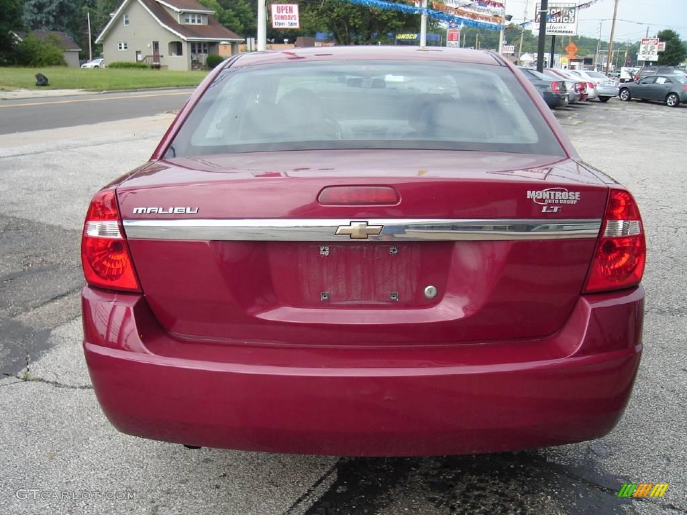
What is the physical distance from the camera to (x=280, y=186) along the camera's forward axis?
220 cm

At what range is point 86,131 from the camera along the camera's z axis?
14.4 m

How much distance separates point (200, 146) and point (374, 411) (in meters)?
1.34

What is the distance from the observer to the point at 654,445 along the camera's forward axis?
3.08 m

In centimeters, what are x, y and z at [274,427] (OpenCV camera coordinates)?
(-22, 54, 221)

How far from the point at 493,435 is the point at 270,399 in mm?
732

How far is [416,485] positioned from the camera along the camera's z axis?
9.13 ft

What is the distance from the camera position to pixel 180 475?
2.87 metres

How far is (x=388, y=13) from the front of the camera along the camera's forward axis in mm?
54500

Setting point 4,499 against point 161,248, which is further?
point 4,499

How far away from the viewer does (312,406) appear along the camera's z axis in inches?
85.2

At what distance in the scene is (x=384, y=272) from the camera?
2.23 meters

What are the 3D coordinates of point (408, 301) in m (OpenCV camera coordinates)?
(0.21, 0.14, 2.26)

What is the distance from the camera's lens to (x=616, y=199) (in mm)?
2301

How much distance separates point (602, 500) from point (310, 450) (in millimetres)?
1218

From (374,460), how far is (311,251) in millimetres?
1175

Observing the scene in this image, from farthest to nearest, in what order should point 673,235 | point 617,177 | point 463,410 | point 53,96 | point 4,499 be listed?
point 53,96
point 617,177
point 673,235
point 4,499
point 463,410

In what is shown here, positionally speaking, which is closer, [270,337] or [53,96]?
[270,337]

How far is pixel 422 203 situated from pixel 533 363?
2.05 ft

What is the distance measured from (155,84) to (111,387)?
3441 centimetres

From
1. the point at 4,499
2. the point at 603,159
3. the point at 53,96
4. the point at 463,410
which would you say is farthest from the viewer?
the point at 53,96

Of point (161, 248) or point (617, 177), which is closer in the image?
point (161, 248)

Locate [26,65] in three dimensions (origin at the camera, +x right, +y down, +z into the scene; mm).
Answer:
(-22199, -13460, 48469)
